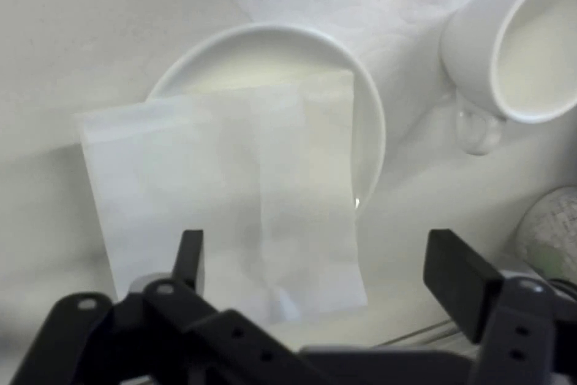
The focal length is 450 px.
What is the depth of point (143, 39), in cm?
18.4
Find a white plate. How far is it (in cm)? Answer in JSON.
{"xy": [253, 55], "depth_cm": 18.6}
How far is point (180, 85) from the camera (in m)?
0.18
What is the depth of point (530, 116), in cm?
19.4
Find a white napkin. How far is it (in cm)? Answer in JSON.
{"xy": [223, 162], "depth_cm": 20.9}
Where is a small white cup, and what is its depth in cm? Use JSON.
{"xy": [528, 37], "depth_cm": 21.3}
